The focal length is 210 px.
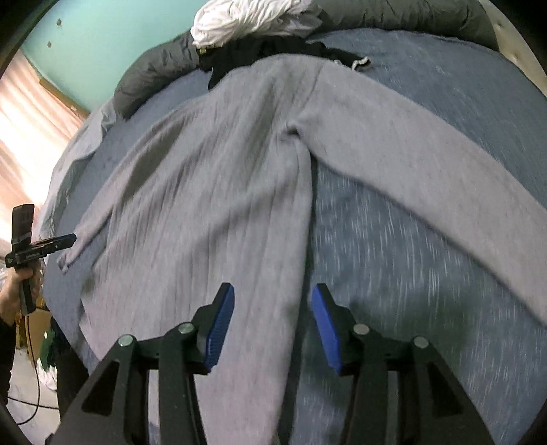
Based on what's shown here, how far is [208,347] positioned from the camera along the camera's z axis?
70 millimetres

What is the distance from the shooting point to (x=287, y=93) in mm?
274

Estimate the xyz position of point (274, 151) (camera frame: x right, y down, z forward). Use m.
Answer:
(0.000, -0.103, 0.251)

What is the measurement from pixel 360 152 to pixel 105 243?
0.516 meters

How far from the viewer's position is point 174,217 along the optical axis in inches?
11.04

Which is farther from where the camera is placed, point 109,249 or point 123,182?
point 123,182

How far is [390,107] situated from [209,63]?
66.9 centimetres

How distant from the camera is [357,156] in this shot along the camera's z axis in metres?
0.213

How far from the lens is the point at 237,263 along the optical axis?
20.7 centimetres

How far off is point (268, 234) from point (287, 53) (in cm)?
46.9

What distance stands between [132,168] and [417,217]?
1.647ft

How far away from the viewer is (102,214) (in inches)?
15.65

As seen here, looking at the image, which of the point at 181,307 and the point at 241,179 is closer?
the point at 181,307

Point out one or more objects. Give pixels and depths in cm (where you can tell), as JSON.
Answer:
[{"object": "bright curtain", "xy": [27, 119]}, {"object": "dark padded jacket", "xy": [154, 79], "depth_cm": 61.8}, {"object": "white crumpled cloth", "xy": [246, 20]}, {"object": "blue bed cover", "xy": [427, 274], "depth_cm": 14.5}, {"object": "light grey long-sleeved sweater", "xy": [204, 188], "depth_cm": 27.7}]

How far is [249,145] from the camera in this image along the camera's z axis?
0.889 ft

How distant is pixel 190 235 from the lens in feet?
0.831

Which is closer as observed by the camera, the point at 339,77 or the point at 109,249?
the point at 339,77

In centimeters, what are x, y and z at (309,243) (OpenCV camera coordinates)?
(3.5, 1.1, 20.5)
